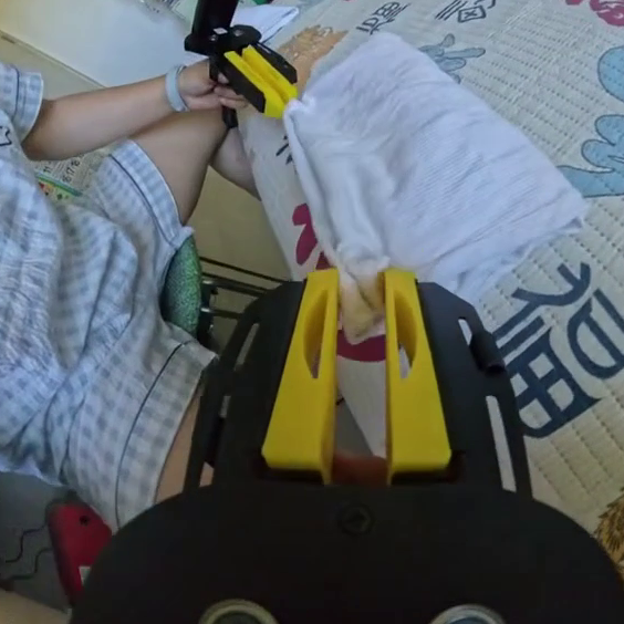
[request] The surface at <475, 221> vs the surface at <288, 420>: is the first one farther from the camera? Return a boolean.
[reply] True
[request] Say whether the surface at <552, 409> sits closer to the lens than the surface at <186, 135> does. Return a boolean.
[reply] True
[request] Is the surface at <492, 222> at a shallower depth than the surface at <116, 323>? Return a boolean.
[reply] True
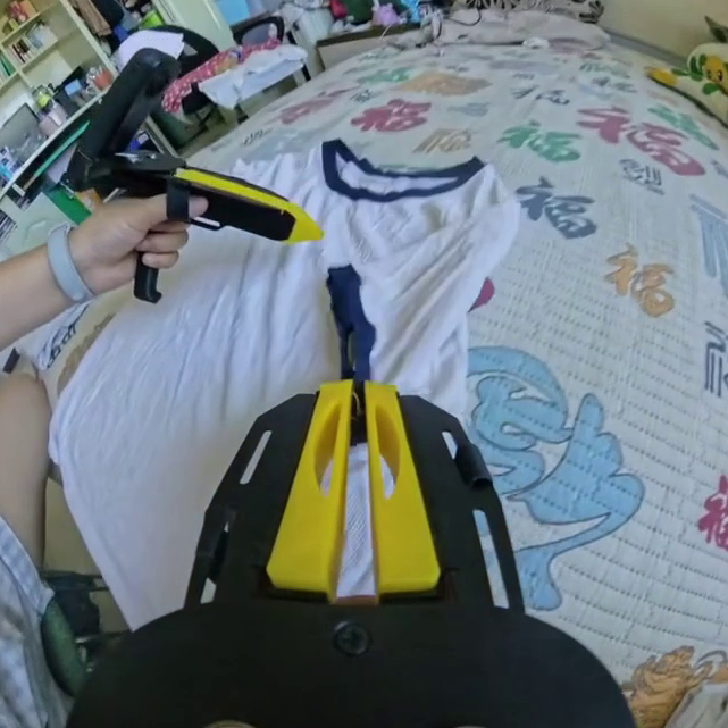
[request] The surface at <172, 144> vs the surface at <619, 461>: is the first one farther from the camera? Return a boolean.
[reply] True
[request] Say whether the surface at <392, 527> sits closer to the lens than the surface at <609, 327> does. Return a boolean.
[reply] True
[request] Is the surface at <227, 454> at a shallower depth than the surface at <468, 536>? Return a boolean.
[reply] False
